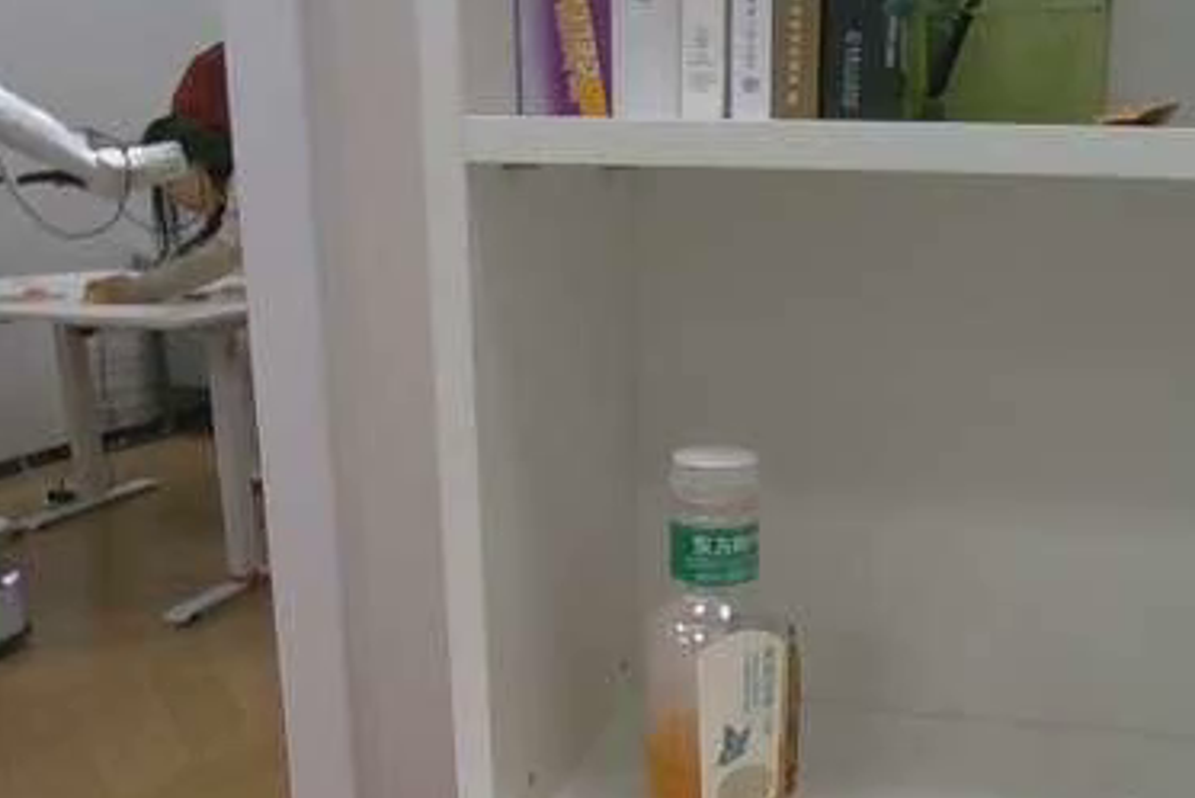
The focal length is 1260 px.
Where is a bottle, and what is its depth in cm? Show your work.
Location: (719, 729)
Edges: (648, 668), (786, 668)
Apparent size = 786 − 648 = 138 px
Actual size ≈ 6.3 cm
Depth = focal length × actual size ÷ apparent size = 1260 × 6.3 ÷ 138 = 57.5 cm
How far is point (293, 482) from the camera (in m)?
0.835
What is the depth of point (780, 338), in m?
0.747
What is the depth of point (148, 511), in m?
3.945
